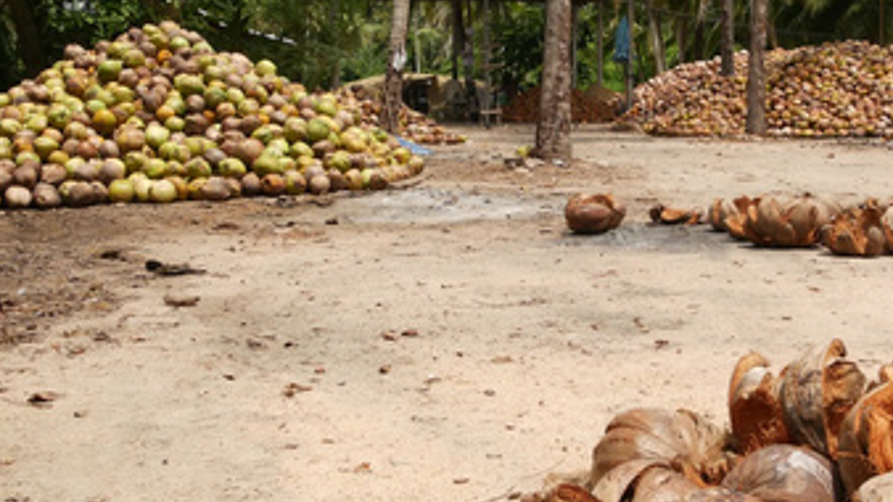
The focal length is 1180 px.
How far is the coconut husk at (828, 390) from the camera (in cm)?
310.2
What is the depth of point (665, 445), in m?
3.317
